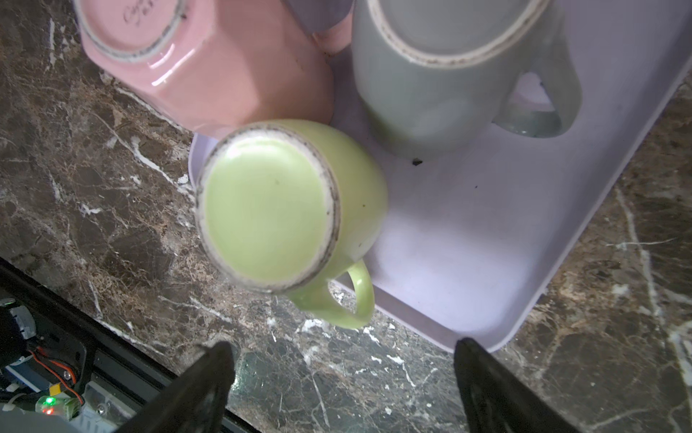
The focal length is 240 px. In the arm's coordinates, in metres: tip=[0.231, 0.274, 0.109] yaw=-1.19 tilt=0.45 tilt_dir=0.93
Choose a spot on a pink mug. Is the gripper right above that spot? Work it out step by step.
Pink mug: at (224, 64)
Going straight down, the gripper lands at: (369, 282)
Gap right in the image ≈ -0.045 m
Gap up in the image ≈ 0.103 m
Image right, in the arm's axes = (cos(yaw), sin(yaw)) = (cos(-1.19), sin(-1.19)) = (0.372, -0.928)
Image up, in the arm's axes = (-sin(yaw), cos(yaw)) = (0.928, 0.372)
Move = gap right * image right + gap up * image up = -0.045 * (0.372, -0.928) + 0.103 * (0.928, 0.372) = (0.079, 0.080) m
New position = tip + move = (0.231, 0.274) + (0.079, 0.080) = (0.310, 0.354) m
Distance to move = sqrt(0.079^2 + 0.080^2) = 0.112 m
Lined up (within 0.02 m)? 0.112 >= 0.02, so no
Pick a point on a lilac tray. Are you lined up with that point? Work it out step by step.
Lilac tray: at (491, 211)
Going straight down, the gripper lands at: (369, 282)
Gap right in the image ≈ 0.079 m
Gap up in the image ≈ 0.047 m
Image right, in the arm's axes = (cos(yaw), sin(yaw)) = (cos(-1.19), sin(-1.19)) = (0.372, -0.928)
Image up, in the arm's axes = (-sin(yaw), cos(yaw)) = (0.928, 0.372)
Move = gap right * image right + gap up * image up = 0.079 * (0.372, -0.928) + 0.047 * (0.928, 0.372) = (0.073, -0.056) m
New position = tip + move = (0.231, 0.274) + (0.073, -0.056) = (0.304, 0.218) m
Distance to move = sqrt(0.073^2 + (-0.056)^2) = 0.092 m
Lined up (within 0.02 m)? 0.092 >= 0.02, so no
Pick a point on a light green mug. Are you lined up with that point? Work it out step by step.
Light green mug: at (292, 190)
Going straight down, the gripper lands at: (369, 282)
Gap right in the image ≈ -0.016 m
Gap up in the image ≈ 0.059 m
Image right, in the arm's axes = (cos(yaw), sin(yaw)) = (cos(-1.19), sin(-1.19)) = (0.372, -0.928)
Image up, in the arm's axes = (-sin(yaw), cos(yaw)) = (0.928, 0.372)
Move = gap right * image right + gap up * image up = -0.016 * (0.372, -0.928) + 0.059 * (0.928, 0.372) = (0.049, 0.037) m
New position = tip + move = (0.231, 0.274) + (0.049, 0.037) = (0.280, 0.311) m
Distance to move = sqrt(0.049^2 + 0.037^2) = 0.061 m
Lined up (within 0.02 m)? 0.061 >= 0.02, so no
